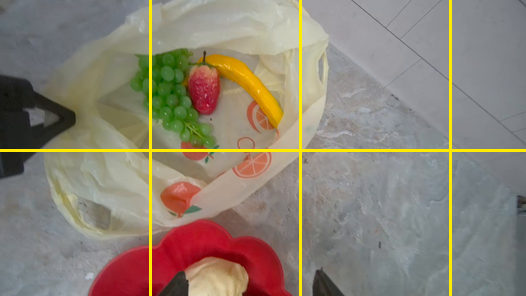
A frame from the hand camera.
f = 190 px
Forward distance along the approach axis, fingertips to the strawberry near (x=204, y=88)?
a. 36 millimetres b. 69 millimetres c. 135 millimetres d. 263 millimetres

d. 263 millimetres

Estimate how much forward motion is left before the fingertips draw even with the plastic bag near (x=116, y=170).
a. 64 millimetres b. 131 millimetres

b. 131 millimetres

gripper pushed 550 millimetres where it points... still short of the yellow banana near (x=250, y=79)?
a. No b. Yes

a. No

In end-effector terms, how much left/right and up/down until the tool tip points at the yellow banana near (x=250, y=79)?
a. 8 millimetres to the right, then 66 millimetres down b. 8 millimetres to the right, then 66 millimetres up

b. 8 millimetres to the right, then 66 millimetres up

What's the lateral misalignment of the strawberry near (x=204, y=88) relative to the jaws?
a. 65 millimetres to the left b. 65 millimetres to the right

a. 65 millimetres to the left

